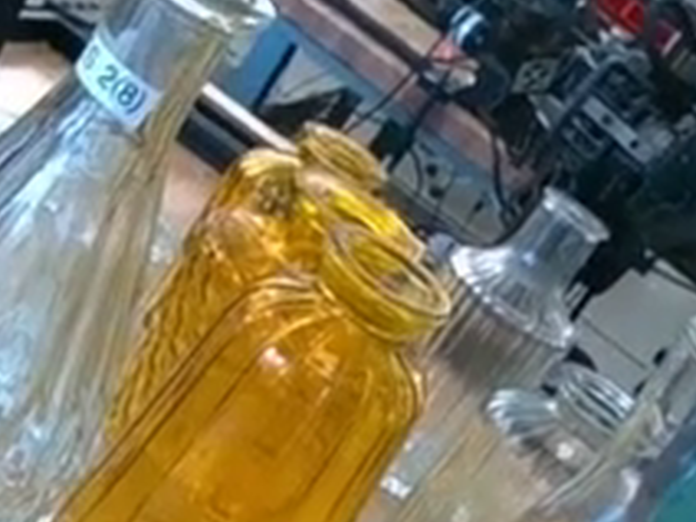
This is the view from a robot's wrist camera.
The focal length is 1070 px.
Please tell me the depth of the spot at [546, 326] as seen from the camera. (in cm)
40.2
